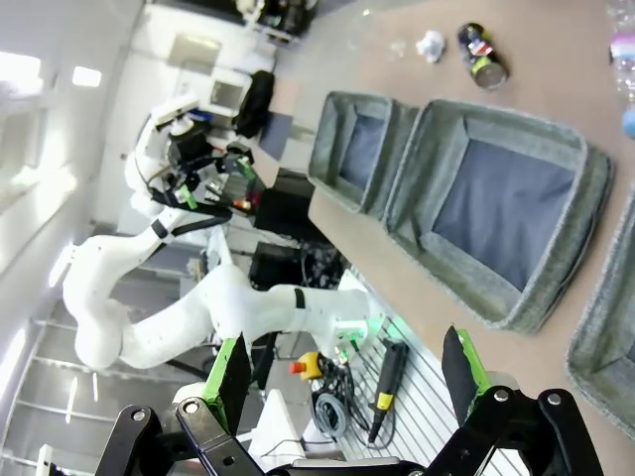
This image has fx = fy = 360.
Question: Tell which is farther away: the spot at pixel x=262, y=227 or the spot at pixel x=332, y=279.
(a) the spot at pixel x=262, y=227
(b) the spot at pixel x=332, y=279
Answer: b

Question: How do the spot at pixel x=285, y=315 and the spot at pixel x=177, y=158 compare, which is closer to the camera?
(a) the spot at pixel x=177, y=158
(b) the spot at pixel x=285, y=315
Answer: a

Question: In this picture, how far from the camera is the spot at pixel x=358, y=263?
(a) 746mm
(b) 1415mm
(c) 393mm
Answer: a

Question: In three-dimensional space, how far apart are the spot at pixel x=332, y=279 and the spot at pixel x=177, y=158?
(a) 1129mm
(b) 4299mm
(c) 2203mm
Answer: c

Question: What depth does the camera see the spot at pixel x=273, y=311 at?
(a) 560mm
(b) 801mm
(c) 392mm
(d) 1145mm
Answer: b

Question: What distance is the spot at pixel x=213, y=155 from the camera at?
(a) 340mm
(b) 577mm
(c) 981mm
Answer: b

